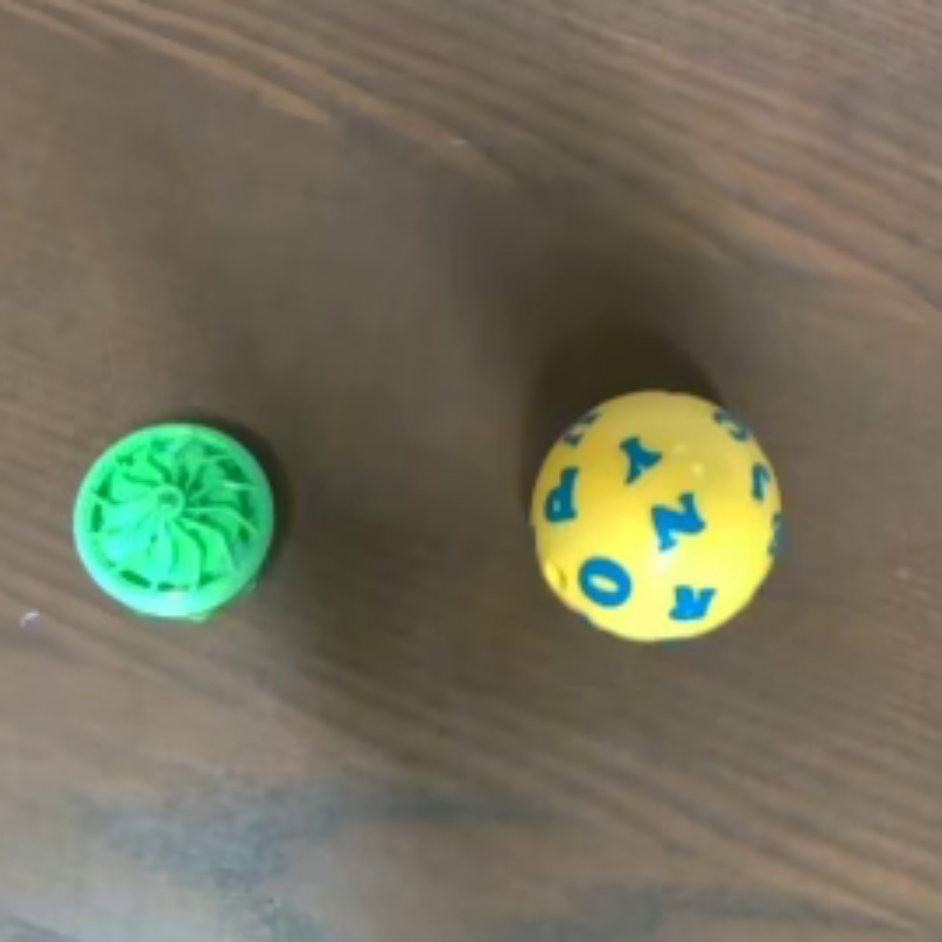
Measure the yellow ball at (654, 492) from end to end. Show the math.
Actual size ≈ 6.2 cm
Edges: (654, 393), (654, 639)
Size in pixels = 639 − 393 = 246 px
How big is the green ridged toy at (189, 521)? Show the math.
Actual size ≈ 5.2 cm
Edges: (75, 521), (274, 521)
Size in pixels = 274 − 75 = 199 px
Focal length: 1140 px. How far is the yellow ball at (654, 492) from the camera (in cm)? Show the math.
Distance from the camera = focal length × actual size ÷ size in pixels = 1140 × 6.2 ÷ 246 = 28.7 cm
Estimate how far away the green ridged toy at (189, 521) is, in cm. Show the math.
Distance from the camera = focal length × actual size ÷ size in pixels = 1140 × 5.2 ÷ 199 = 29.8 cm
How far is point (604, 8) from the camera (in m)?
0.387
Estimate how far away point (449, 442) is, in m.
0.339
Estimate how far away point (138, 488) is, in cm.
29.8
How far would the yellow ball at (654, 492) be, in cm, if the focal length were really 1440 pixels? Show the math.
Distance from the camera = focal length × actual size ÷ size in pixels = 1440 × 6.2 ÷ 246 = 36.3 cm
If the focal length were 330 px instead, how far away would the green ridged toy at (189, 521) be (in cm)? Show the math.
Distance from the camera = focal length × actual size ÷ size in pixels = 330 × 5.2 ÷ 199 = 8.6 cm
